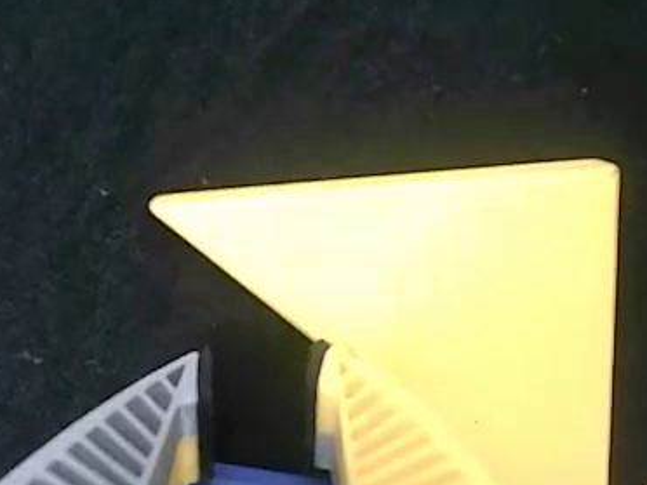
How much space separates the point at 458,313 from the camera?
4.71 inches

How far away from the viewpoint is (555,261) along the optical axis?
0.394 ft

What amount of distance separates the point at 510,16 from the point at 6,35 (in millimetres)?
72

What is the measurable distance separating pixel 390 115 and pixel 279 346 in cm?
3.9

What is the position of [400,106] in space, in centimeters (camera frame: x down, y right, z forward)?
(-2.0, 1.1, 11.9)

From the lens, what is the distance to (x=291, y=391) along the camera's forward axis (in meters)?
0.122

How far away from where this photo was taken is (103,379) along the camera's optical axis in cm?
11.8

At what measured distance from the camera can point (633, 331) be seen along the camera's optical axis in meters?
0.131

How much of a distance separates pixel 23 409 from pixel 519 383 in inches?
2.96

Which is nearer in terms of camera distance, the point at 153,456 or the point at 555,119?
the point at 153,456

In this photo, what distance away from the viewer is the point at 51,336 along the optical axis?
116 mm

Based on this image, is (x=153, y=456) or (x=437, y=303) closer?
(x=153, y=456)

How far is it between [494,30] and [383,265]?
1.48 inches

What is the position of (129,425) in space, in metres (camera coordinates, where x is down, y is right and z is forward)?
(0.024, -0.025, 0.102)

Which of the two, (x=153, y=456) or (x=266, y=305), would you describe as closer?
(x=153, y=456)

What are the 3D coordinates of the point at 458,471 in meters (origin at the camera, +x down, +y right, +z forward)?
(0.027, 0.016, 0.095)

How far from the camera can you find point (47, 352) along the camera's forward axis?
0.381 ft

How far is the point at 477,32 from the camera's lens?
119mm

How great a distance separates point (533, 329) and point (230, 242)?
0.047 meters

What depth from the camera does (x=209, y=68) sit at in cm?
11.3

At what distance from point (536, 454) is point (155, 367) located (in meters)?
0.059
